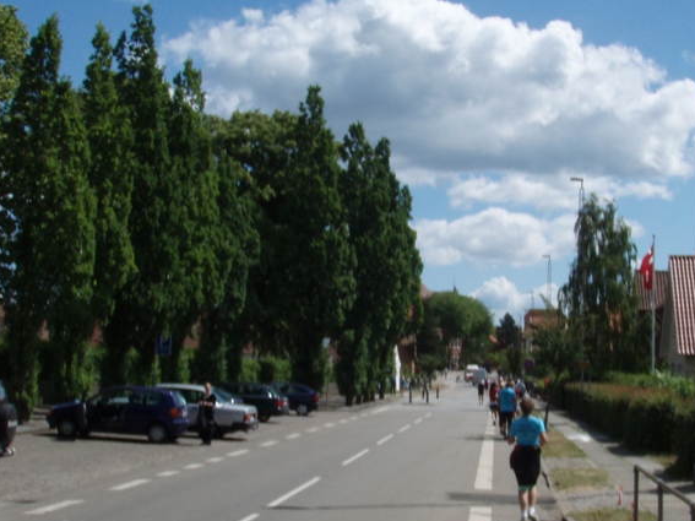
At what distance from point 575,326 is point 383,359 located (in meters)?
18.5

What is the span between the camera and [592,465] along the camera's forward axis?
2220 cm

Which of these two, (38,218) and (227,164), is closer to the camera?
(38,218)

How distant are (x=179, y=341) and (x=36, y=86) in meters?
13.3

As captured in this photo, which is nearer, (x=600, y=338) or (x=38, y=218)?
(x=38, y=218)

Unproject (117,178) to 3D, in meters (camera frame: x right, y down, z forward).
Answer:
(-7.13, -2.53, 33.11)

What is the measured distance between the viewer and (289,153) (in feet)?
189

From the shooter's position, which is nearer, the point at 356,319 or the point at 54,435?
the point at 54,435

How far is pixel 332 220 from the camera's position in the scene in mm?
53773

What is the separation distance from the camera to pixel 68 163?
30.3m

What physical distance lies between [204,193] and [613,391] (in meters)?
16.6

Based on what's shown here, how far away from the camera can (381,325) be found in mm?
61019

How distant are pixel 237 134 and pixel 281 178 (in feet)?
12.2

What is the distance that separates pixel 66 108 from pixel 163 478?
1457 cm

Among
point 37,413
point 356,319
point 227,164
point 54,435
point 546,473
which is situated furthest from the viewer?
point 356,319

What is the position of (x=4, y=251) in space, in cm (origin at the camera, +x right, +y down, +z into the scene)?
(-994, -22, 3105)

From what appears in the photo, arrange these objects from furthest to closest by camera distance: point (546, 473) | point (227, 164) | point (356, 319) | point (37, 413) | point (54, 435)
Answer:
point (356, 319), point (227, 164), point (37, 413), point (54, 435), point (546, 473)

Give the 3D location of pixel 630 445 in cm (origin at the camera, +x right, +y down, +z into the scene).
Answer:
(755, 493, 2702)

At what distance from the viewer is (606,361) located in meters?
53.0

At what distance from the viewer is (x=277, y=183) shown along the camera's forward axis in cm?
5777

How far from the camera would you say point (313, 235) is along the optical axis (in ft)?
174

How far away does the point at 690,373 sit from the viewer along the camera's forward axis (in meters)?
45.7

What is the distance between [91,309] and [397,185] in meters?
34.3
